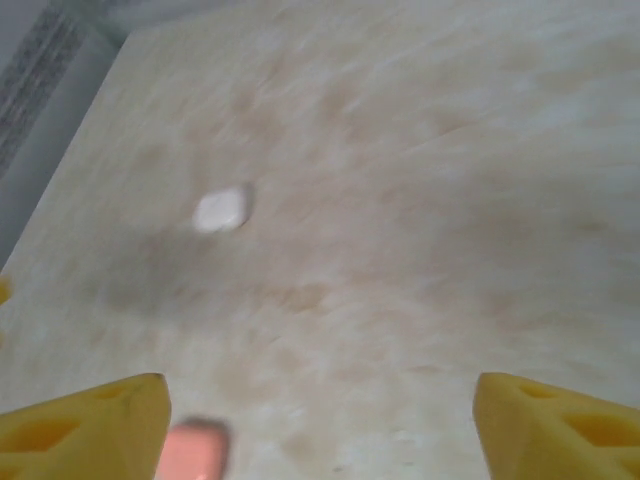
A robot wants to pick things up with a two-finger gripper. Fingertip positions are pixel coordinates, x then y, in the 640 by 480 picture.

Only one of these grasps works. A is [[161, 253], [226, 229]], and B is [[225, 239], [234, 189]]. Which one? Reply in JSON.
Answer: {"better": "B", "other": "finger_hits_object"}

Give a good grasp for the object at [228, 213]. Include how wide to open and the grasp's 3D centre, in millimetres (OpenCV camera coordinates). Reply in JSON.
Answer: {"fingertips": [[193, 225], [261, 199]], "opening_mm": 87, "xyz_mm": [-98, -33, 412]}

